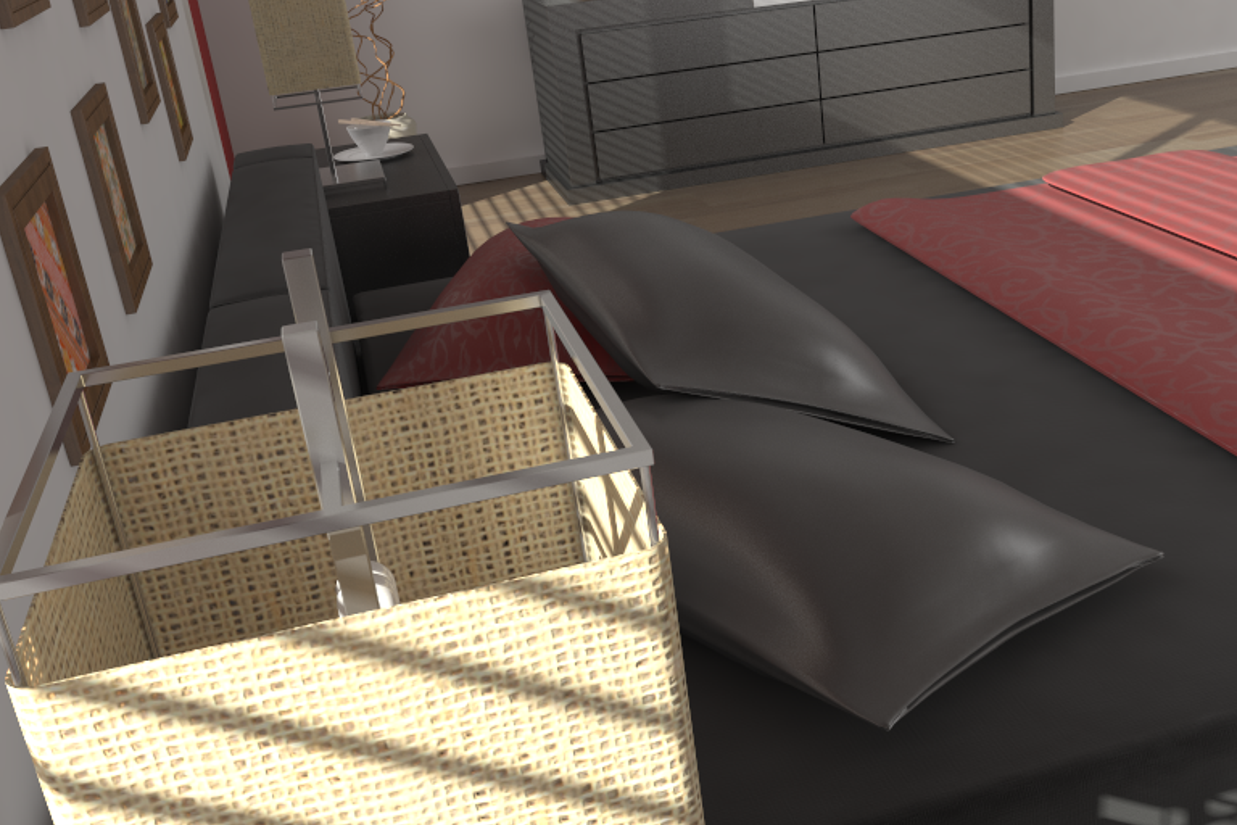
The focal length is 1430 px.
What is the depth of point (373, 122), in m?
3.252
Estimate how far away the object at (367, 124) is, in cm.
325.6
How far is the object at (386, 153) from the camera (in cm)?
328.1
